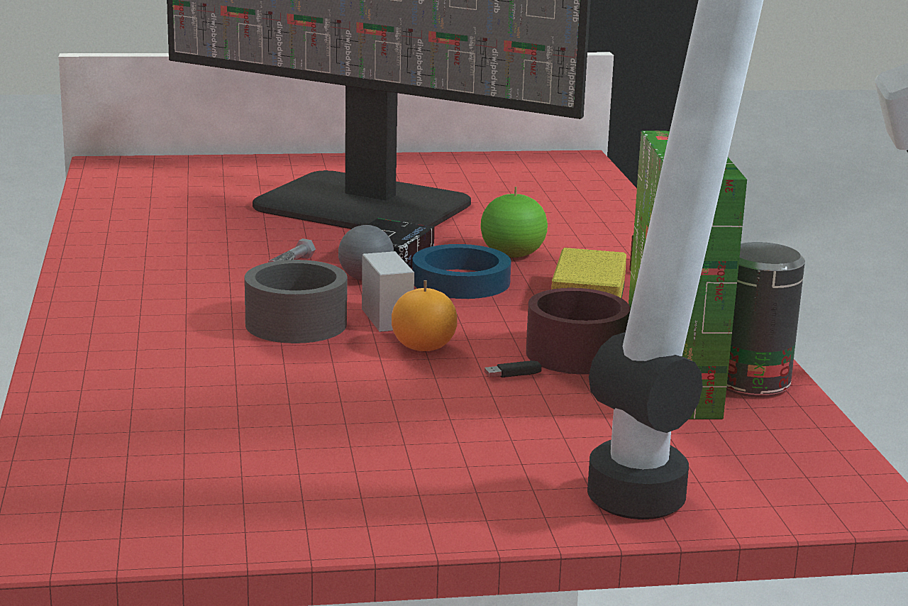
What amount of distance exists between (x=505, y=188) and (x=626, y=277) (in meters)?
0.336

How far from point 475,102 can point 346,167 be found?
0.198 metres

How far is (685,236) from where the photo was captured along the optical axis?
108.2 centimetres

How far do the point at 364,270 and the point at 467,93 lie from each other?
12.65 inches

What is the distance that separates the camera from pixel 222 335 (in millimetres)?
1440

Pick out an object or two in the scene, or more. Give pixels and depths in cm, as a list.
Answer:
- ball (360, 246): 155.9 cm
- box (384, 286): 144.5 cm

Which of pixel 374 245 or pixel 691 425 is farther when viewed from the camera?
pixel 374 245

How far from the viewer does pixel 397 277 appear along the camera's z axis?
1.446 metres

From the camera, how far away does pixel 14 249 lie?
4234 mm

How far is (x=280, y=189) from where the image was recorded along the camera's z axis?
1.854 m

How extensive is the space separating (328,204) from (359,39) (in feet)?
0.632

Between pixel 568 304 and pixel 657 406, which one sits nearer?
pixel 657 406

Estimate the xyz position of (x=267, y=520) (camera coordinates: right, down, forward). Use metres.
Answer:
(-0.133, 0.156, 1.114)

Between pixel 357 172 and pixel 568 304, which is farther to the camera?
pixel 357 172

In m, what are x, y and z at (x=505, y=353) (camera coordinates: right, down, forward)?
(0.047, 0.046, 1.420)

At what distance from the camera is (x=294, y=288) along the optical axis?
1.500m

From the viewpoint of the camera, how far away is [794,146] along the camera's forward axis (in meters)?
5.525

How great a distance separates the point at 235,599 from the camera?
105.2 centimetres
